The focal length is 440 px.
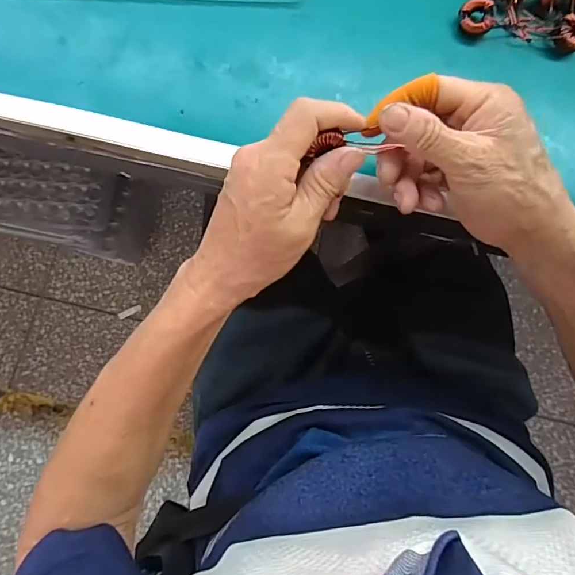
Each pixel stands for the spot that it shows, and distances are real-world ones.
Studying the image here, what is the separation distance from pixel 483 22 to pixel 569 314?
0.726 ft

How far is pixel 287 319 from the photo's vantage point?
42.8cm

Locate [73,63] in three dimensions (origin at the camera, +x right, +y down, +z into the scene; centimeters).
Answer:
(-16.2, -16.9, 30.6)

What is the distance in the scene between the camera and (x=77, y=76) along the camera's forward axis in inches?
12.03

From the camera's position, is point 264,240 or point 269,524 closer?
point 264,240

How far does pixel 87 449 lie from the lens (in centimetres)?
29.0

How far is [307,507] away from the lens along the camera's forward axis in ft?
1.009

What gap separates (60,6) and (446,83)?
0.962 feet

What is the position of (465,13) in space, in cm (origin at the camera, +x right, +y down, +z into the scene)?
(13.6, -21.1, 31.3)

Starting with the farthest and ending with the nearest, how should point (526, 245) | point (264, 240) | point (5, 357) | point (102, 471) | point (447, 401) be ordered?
point (5, 357) > point (447, 401) > point (102, 471) > point (526, 245) > point (264, 240)

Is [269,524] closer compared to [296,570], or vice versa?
[296,570]

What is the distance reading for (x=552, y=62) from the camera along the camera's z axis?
0.327m

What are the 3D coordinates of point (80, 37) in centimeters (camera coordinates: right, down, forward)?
(-15.9, -19.2, 30.8)

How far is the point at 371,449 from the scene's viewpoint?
0.330m

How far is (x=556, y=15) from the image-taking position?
31.7cm

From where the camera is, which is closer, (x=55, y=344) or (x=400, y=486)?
(x=400, y=486)

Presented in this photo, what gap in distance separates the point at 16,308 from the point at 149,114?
87.0 cm

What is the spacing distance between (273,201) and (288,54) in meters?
0.160

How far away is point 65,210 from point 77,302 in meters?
0.349

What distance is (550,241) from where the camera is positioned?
249mm

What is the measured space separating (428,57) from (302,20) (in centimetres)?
10.3

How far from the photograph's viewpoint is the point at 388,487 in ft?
1.008

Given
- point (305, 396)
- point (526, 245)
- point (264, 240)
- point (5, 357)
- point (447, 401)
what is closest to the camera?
point (264, 240)
